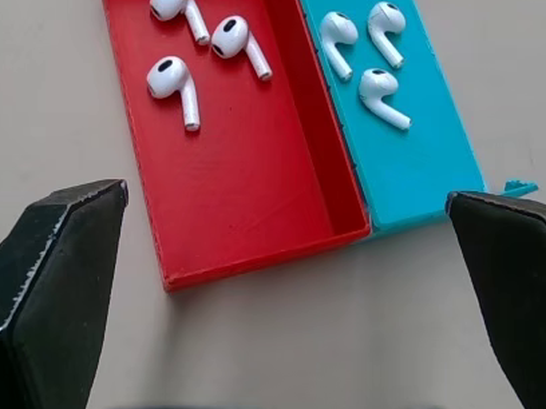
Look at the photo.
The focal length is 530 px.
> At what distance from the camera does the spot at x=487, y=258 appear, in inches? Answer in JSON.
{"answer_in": 3.6}
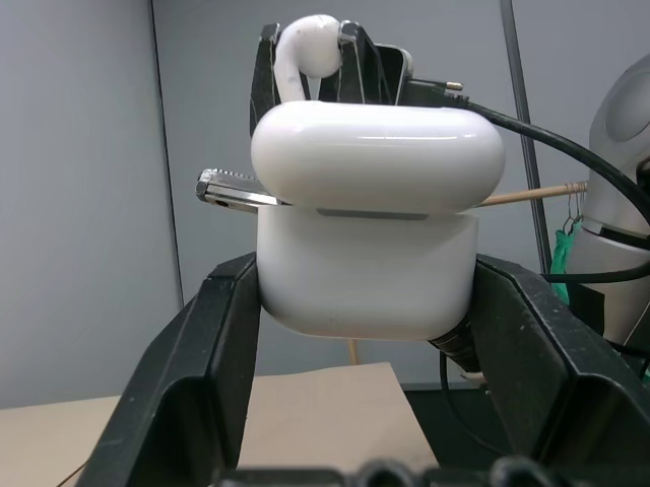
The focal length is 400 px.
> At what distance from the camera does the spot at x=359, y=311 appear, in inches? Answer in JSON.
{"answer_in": 3.4}
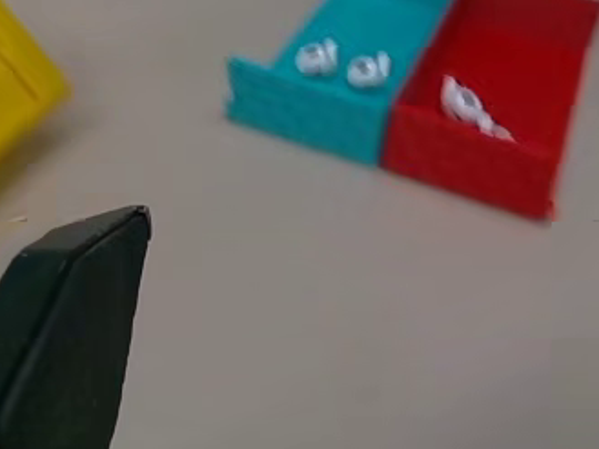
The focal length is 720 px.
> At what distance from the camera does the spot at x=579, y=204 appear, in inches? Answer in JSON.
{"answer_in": 11.6}
